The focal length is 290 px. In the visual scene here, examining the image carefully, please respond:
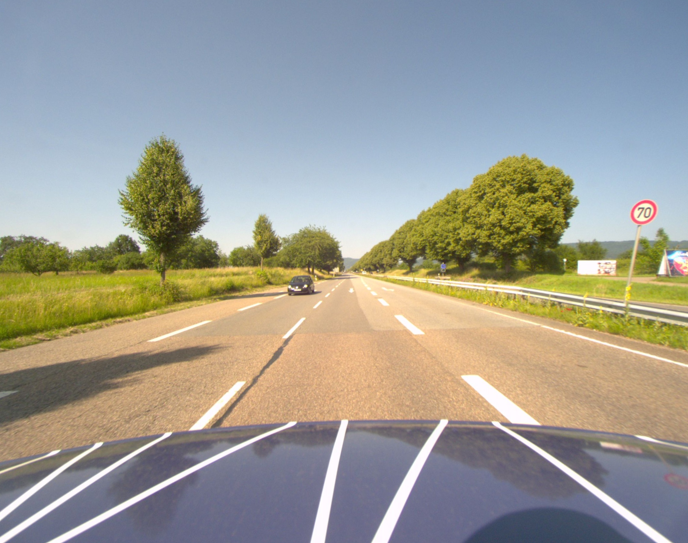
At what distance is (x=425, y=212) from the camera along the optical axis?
2633 inches

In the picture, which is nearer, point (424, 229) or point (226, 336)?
point (226, 336)

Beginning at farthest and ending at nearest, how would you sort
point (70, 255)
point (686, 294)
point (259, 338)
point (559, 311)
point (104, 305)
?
point (70, 255) > point (686, 294) > point (104, 305) > point (559, 311) > point (259, 338)

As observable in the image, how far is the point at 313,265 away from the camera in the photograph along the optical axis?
6544 cm

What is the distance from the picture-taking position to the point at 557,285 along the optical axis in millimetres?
27270

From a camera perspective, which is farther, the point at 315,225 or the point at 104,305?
the point at 315,225

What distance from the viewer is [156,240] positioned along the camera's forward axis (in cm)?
1676

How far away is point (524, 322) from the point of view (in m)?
8.65

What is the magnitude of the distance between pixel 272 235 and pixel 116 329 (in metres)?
26.2

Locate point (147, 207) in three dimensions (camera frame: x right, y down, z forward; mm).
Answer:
(-10757, -3502, 16111)

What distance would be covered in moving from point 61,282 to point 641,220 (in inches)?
1113

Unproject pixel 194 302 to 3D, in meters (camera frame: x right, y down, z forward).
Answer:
(-9.76, 2.00, 19.14)

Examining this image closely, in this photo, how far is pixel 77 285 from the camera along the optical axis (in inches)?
741

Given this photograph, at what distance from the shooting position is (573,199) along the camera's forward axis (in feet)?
116

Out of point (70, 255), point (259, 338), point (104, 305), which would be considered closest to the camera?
point (259, 338)

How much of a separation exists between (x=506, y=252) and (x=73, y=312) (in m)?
42.7

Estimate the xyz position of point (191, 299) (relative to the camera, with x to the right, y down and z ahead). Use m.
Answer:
(-9.91, 1.81, 19.13)

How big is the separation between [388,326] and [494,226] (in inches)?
1226

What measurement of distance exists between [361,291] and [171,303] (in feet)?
40.6

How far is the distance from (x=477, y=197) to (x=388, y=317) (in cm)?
3745

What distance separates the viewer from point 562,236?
36201mm

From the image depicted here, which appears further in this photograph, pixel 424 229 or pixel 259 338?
pixel 424 229

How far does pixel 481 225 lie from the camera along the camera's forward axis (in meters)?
36.3
